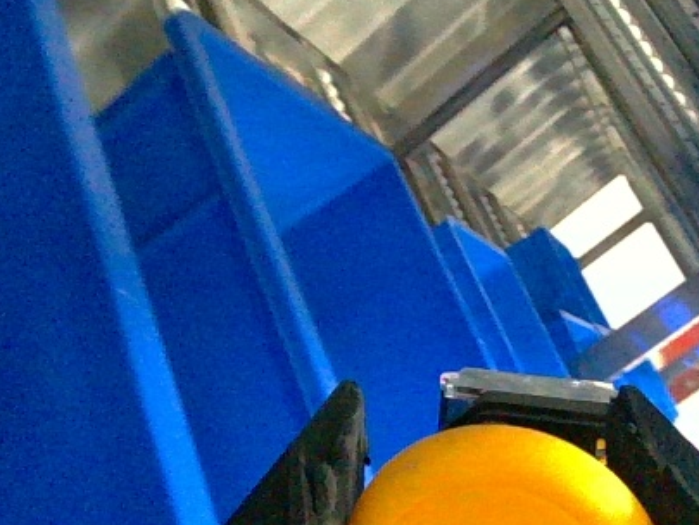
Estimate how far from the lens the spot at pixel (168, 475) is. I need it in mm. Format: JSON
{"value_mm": 239}
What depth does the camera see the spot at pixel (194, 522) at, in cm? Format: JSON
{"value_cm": 23.6}
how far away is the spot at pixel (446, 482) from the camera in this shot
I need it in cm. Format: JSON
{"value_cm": 7.7}
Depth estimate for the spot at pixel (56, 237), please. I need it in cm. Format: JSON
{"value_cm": 29.1}
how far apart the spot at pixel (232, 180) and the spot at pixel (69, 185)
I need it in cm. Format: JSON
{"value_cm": 13.5}
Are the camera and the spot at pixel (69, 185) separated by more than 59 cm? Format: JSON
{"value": false}
